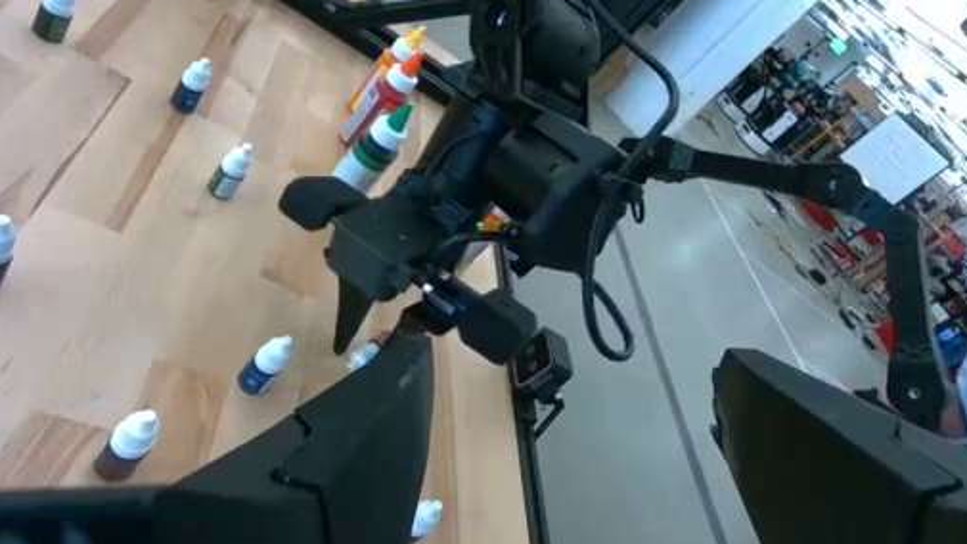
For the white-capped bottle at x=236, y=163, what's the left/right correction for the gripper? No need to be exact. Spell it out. left twenty-one centimetres
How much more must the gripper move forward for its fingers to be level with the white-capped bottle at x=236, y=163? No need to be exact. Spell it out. thirty-four centimetres
